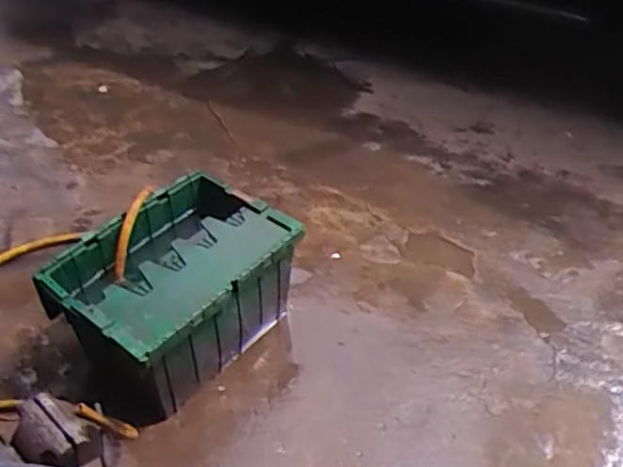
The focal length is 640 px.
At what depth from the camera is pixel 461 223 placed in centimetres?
246.1

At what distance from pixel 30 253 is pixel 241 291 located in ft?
3.035

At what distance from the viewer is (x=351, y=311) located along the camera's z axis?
208.6cm

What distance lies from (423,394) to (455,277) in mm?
506

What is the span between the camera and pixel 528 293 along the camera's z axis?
2.158 meters

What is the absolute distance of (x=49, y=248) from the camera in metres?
2.246

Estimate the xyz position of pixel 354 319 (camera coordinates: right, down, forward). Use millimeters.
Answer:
(137, 276, 2056)

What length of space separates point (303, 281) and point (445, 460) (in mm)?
824

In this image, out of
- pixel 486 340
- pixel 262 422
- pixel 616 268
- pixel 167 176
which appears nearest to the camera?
pixel 262 422

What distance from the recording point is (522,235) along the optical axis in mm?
2411

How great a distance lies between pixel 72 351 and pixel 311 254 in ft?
2.872

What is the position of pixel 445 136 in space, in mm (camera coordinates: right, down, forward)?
(607, -441, 2899)

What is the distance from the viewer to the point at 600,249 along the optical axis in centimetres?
233.9

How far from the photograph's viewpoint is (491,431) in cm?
172.5

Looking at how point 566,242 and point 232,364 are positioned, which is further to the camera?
point 566,242

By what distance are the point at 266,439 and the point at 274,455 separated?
5.3cm

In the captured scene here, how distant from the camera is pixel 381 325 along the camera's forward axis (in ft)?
6.694

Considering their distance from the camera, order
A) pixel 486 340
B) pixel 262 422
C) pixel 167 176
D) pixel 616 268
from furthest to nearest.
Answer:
pixel 167 176
pixel 616 268
pixel 486 340
pixel 262 422

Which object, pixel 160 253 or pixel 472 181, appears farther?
pixel 472 181

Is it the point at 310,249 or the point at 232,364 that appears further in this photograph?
the point at 310,249

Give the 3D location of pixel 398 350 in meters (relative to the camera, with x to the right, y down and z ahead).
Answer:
(0.266, 0.358, 1.958)

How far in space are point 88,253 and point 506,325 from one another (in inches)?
50.80

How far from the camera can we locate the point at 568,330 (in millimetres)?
2018
